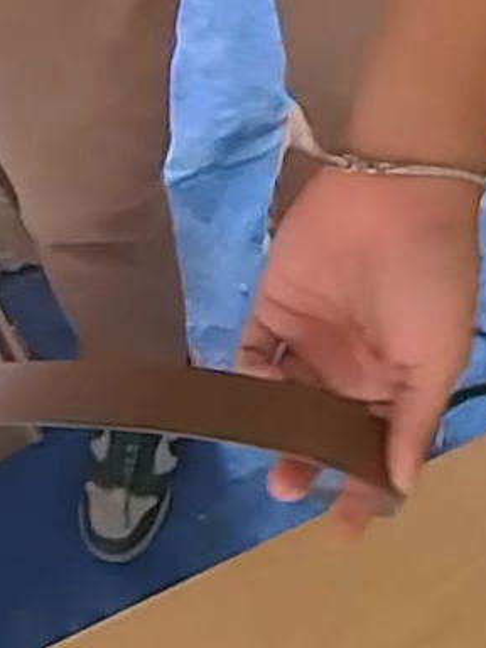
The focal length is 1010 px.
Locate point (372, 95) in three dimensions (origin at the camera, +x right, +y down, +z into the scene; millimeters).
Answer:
(46, -80, 376)

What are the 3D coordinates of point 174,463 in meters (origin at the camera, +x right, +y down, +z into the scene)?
(-0.079, 0.163, 1.164)

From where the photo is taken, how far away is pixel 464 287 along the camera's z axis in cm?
37.8

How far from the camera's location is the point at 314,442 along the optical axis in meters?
0.399

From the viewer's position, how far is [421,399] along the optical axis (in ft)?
1.287

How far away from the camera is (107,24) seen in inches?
24.07

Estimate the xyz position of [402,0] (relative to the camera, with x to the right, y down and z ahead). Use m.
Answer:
(0.055, -0.111, 0.373)

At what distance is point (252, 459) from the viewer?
1217 millimetres

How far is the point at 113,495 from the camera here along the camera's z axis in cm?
114.7

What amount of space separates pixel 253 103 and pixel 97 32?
816mm

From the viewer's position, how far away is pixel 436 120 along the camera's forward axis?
37.3 centimetres

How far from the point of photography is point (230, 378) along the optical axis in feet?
1.327

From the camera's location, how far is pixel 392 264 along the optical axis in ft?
1.239
